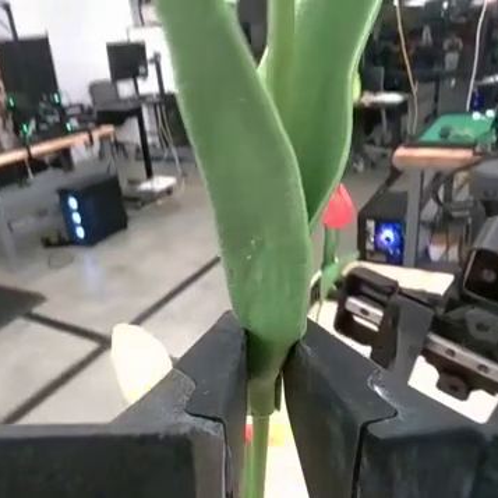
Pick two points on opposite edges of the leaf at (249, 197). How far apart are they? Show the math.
Physical size ≈ 1.6 cm
Edge pixels: (213, 206), (300, 186)
Size in the image = sqrt((300 - 213)^2 + (206 - 186)^2) = 89 px
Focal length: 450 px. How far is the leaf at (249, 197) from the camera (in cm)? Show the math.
Depth = focal length * physical size / size in the image = 450 * 1.6 / 89 = 8.1 cm
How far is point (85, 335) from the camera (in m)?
2.47
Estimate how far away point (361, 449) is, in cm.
6.0
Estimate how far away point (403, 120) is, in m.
4.26
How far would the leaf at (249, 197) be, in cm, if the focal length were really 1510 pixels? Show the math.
Depth = focal length * physical size / size in the image = 1510 * 1.6 / 89 = 27.1 cm
